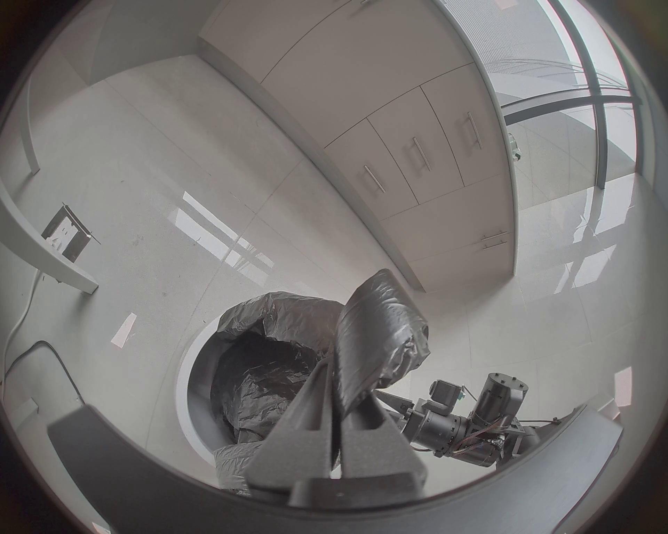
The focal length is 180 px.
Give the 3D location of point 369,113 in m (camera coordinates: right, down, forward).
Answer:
(0.126, -0.553, 0.519)

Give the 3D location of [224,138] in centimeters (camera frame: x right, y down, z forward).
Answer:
(-35.9, -42.2, 45.3)

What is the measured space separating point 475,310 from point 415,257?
0.565 meters

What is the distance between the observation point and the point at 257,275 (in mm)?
465

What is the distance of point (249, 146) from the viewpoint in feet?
1.727

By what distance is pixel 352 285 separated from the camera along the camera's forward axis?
78.7 centimetres

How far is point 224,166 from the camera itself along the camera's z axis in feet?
1.454

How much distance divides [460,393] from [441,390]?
26 millimetres

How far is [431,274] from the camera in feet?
3.752

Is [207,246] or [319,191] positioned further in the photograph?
[319,191]

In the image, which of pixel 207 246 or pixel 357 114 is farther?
pixel 357 114

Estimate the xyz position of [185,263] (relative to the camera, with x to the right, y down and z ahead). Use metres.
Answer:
(-0.330, -0.010, 0.330)

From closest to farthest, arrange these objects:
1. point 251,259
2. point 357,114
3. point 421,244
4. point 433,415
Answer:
point 433,415, point 251,259, point 357,114, point 421,244

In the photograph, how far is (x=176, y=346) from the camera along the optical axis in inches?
10.74

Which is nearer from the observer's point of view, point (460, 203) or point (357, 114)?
point (357, 114)

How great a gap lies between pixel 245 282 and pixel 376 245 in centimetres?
82.5

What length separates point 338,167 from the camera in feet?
2.380

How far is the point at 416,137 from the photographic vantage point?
54.4 centimetres

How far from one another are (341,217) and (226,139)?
0.585 m

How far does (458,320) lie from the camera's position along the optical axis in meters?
1.042

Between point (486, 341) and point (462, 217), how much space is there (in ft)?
2.497

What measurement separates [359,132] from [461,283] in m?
1.181

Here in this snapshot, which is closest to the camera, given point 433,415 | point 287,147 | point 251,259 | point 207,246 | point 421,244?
point 433,415
